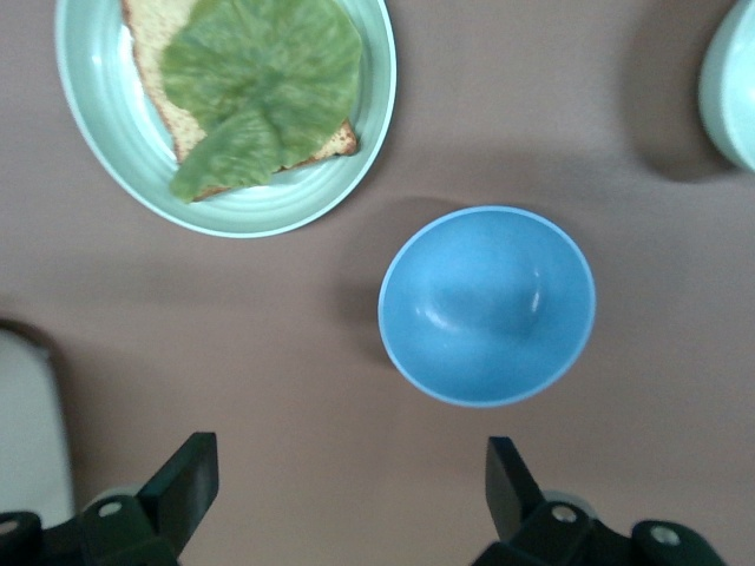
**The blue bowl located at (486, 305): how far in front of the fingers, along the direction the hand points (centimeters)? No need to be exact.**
17 centimeters.

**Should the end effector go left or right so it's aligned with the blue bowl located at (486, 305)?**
Right.

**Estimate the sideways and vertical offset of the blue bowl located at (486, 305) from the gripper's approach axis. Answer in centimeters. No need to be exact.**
Right: 9 centimeters and up: 3 centimeters.

